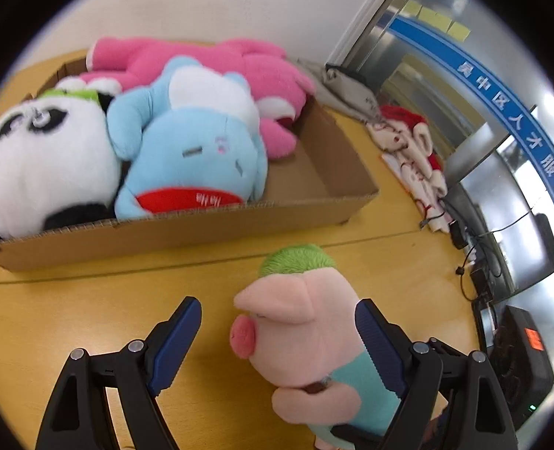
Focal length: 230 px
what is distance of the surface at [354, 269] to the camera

I'd estimate 0.280m.

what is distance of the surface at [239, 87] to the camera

I'd estimate 0.192m.

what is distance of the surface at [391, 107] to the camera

I'd estimate 0.523m.

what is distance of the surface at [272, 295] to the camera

I'd estimate 0.129m.

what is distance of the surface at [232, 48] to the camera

I'd estimate 0.275m.

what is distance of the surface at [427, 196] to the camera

I'd estimate 0.466m.

